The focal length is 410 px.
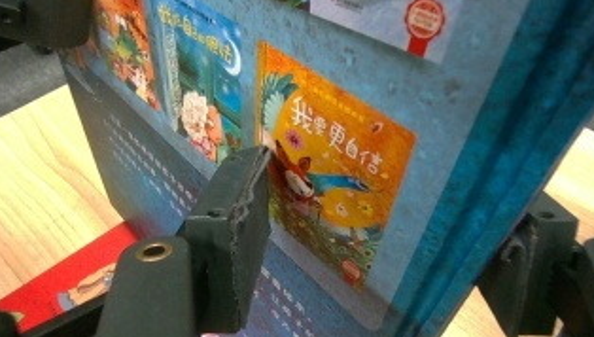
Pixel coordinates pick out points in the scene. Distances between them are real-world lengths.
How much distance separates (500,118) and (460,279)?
31 mm

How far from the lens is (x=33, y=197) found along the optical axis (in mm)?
343

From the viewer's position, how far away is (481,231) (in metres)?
0.062

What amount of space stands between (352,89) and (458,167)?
0.071 ft

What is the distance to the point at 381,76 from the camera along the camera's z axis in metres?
0.063

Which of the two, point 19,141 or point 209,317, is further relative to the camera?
point 19,141

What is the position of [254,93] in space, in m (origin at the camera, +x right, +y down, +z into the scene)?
(-0.009, -0.016, 0.090)

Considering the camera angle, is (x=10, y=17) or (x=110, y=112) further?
(x=110, y=112)

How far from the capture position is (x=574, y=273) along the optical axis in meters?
0.066

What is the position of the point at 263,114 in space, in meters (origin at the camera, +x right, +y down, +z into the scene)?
(-0.007, -0.012, 0.091)

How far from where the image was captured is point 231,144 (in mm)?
112

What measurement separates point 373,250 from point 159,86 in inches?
3.64

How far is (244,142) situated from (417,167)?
5.0 cm

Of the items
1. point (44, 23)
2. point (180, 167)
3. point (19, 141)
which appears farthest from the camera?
point (19, 141)

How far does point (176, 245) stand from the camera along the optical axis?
0.226 feet

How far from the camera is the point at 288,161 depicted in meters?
0.092

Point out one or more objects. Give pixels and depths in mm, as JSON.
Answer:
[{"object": "book", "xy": [379, 114], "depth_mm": 66}]

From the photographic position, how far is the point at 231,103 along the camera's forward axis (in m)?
0.098
